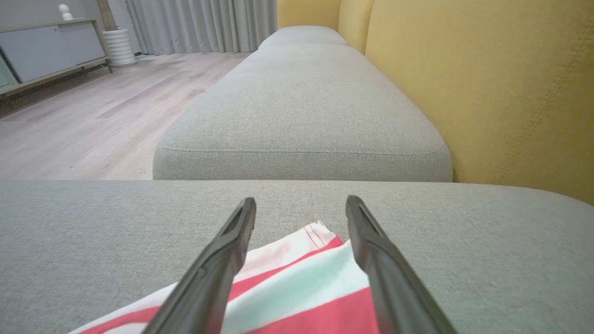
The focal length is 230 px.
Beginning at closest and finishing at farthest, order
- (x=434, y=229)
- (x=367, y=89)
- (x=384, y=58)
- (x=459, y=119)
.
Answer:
1. (x=434, y=229)
2. (x=459, y=119)
3. (x=367, y=89)
4. (x=384, y=58)

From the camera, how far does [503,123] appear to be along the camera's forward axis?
0.341m

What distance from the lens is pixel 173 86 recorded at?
1.833m

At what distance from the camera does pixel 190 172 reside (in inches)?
16.24

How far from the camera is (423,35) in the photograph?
57.1 cm

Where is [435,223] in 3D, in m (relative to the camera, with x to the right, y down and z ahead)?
(0.124, 0.034, 0.204)

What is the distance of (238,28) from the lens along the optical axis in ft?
9.526

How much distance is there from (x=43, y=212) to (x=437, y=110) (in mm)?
647

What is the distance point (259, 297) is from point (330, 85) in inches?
21.05

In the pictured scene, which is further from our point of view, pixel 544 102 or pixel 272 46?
pixel 272 46

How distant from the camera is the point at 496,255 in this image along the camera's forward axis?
6.90 inches

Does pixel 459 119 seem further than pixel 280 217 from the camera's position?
Yes

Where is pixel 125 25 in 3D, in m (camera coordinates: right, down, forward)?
(-2.147, -2.010, 2.755)

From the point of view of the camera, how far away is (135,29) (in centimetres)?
288.8

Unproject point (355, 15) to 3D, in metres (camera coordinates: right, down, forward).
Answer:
(0.353, -1.028, 1.360)

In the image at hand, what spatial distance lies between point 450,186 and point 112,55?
10.918ft

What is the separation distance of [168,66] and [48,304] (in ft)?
9.693

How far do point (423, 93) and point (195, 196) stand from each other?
0.573 metres

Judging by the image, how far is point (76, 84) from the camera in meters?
1.988

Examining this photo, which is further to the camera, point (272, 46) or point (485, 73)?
point (272, 46)

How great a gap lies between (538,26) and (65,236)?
577 mm

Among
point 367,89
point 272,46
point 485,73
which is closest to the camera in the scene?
point 485,73

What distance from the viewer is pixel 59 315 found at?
131 millimetres
